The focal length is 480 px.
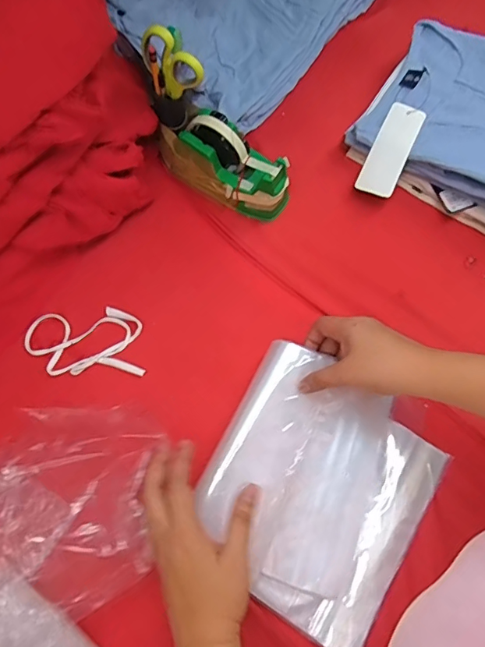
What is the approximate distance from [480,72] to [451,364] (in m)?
0.43

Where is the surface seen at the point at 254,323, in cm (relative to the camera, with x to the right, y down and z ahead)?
(1.5, 0.0, 59.3)

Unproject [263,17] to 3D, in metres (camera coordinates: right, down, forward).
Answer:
(0.032, -0.456, 0.719)

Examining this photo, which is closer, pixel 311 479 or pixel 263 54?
pixel 311 479

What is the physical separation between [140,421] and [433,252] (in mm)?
420

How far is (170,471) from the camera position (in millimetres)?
469

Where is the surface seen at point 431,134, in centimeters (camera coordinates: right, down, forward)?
(24.0, -24.0, 61.4)

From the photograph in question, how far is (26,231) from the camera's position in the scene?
543 millimetres

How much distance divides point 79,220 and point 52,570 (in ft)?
1.20

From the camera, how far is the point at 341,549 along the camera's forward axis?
0.50m

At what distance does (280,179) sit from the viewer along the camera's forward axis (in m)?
0.59

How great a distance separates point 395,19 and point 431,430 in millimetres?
688

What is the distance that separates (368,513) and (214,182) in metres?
0.43

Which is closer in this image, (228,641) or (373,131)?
(228,641)

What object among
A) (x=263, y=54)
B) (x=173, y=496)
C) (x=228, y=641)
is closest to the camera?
(x=228, y=641)

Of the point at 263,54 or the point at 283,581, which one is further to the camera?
the point at 263,54

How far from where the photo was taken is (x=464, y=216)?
2.068 ft

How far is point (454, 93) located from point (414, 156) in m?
0.10

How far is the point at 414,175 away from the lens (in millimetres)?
630

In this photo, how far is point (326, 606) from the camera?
19.08 inches

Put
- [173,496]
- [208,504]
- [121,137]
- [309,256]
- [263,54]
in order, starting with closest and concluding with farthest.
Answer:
[173,496] < [208,504] < [121,137] < [309,256] < [263,54]

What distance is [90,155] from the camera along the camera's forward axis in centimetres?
54.5

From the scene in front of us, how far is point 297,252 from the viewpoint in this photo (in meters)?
0.62
